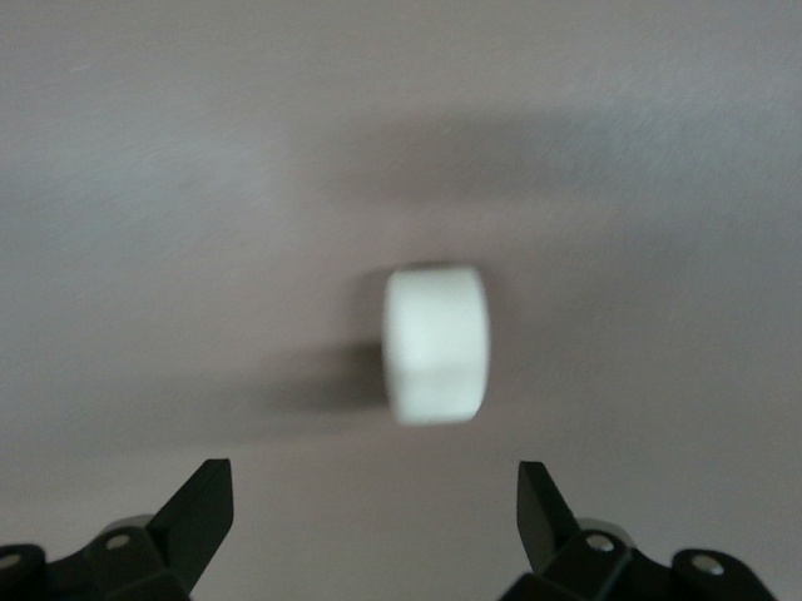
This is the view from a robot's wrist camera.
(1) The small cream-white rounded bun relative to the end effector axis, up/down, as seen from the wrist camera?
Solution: Offset is 4.8 cm up.
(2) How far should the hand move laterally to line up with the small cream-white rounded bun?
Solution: For the small cream-white rounded bun: 2.1 cm to the right.
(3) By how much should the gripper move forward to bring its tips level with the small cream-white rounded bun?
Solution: Close to 1.1 cm.
